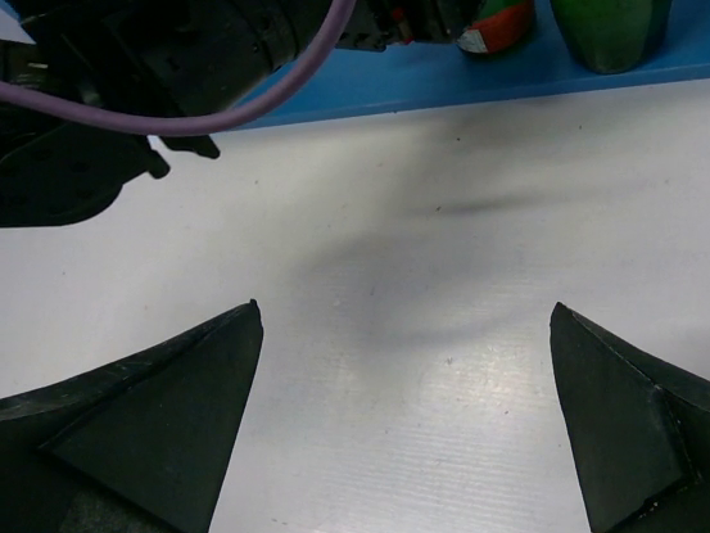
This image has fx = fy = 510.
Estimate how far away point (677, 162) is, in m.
0.29
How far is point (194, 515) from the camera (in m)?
0.11
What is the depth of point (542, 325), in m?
0.28
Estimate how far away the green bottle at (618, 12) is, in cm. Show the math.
Physical span: about 6.6 cm
Edge pixels: (554, 12), (669, 12)
Span in pixels = 669 - 554 = 115 px
Distance = focal length * physical span / span in pixels = 510 * 6.6 / 115 = 29.3 cm
